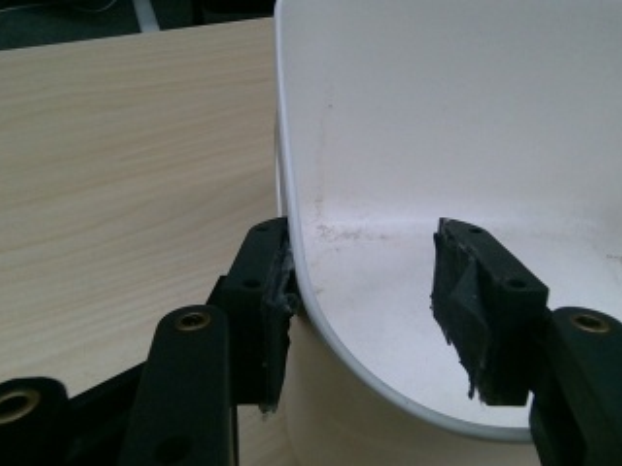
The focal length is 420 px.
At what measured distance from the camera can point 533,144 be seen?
10.00 inches

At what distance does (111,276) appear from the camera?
0.25 metres

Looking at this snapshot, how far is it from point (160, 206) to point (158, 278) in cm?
5.8

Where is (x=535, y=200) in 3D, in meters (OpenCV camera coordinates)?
(0.150, -0.021, 0.274)

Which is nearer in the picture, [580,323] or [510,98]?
[580,323]

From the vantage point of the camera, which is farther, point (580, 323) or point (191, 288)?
point (191, 288)

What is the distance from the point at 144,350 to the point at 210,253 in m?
0.07

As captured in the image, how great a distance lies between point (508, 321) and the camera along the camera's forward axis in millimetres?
74

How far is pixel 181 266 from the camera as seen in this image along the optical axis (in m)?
0.26

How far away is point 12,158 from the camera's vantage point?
301 millimetres

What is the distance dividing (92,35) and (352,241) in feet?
6.15

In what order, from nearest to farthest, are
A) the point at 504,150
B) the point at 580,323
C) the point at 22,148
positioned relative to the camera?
the point at 580,323 → the point at 504,150 → the point at 22,148

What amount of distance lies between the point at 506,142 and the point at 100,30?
6.339 feet

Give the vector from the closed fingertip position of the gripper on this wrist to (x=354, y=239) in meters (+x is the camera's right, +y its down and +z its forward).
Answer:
(0.012, -0.003, 0.142)

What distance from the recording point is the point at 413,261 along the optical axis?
25.1cm

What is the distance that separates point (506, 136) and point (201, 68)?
0.927ft

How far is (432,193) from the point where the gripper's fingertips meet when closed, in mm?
171

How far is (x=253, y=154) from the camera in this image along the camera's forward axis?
32.7 cm

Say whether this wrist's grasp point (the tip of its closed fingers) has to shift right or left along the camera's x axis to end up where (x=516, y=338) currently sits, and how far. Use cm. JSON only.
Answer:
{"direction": "right", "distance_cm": 2.2}

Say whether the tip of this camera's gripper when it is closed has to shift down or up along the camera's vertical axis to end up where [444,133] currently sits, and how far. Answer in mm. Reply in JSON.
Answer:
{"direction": "up", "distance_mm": 67}

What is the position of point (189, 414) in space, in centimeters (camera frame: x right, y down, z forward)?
(-1.5, 2.2, 5.2)

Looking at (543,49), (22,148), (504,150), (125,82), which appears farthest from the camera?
(125,82)

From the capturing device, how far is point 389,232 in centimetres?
26.2

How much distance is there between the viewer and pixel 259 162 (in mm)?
322

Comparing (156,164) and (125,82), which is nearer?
(156,164)

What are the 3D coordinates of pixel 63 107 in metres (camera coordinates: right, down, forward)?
(-0.196, -0.099, 0.342)

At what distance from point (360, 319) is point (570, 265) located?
14.2 centimetres
